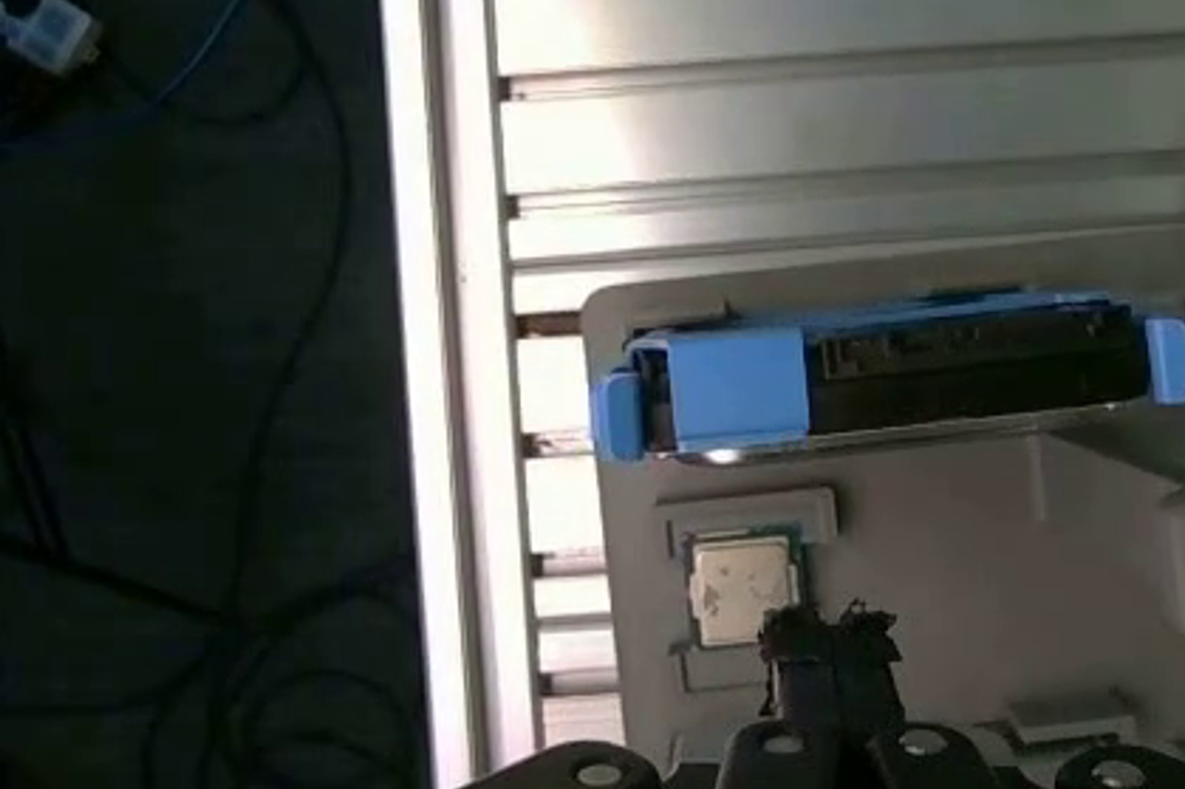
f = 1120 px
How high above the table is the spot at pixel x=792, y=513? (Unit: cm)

1.7

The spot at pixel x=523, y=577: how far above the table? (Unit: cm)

0.0

